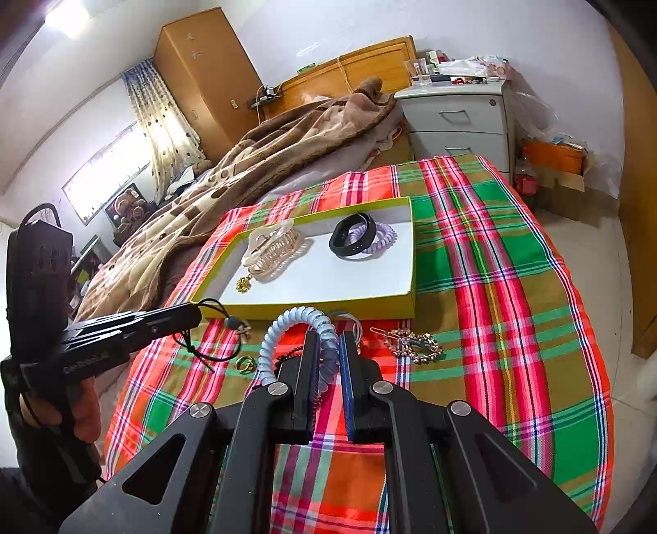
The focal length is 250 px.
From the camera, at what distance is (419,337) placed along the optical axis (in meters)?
0.19

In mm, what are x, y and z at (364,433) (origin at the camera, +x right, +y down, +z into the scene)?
(11, 48, 65)

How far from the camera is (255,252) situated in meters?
0.33

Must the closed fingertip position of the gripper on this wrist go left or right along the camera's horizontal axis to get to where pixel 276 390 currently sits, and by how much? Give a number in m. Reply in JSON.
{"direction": "left", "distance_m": 0.017}

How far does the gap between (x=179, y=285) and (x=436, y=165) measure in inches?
20.74

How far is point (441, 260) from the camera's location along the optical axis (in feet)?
0.78

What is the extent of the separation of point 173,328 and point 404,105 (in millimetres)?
972

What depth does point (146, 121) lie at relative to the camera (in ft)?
5.64

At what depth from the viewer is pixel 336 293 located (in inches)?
10.29

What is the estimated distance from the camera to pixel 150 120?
1745mm

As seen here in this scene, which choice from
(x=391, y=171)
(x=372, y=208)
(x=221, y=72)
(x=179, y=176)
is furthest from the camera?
(x=179, y=176)

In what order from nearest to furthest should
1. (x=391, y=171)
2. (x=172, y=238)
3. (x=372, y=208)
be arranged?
(x=372, y=208) < (x=391, y=171) < (x=172, y=238)

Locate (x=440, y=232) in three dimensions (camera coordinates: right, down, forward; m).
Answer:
(0.130, -0.050, 0.267)

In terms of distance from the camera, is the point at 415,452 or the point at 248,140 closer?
the point at 415,452

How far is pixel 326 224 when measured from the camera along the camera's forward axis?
34.2 cm

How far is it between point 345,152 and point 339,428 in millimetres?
744

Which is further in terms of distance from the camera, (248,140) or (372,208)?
(248,140)

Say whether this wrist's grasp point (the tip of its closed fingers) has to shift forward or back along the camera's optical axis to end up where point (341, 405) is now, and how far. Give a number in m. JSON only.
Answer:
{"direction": "forward", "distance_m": 0.051}

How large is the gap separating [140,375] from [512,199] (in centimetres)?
58.8

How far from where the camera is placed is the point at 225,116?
65.82 inches

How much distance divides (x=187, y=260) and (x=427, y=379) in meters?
0.62

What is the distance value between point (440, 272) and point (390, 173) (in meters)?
0.24

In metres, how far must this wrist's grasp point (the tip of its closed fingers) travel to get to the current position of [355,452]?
0.09

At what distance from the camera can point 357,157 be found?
74.9cm

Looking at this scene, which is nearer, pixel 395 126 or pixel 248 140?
pixel 395 126

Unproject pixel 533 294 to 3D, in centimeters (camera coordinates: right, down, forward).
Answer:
(18.3, 1.6, 16.8)

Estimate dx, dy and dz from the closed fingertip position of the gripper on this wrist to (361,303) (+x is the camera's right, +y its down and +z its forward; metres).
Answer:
(0.028, -0.014, 0.075)
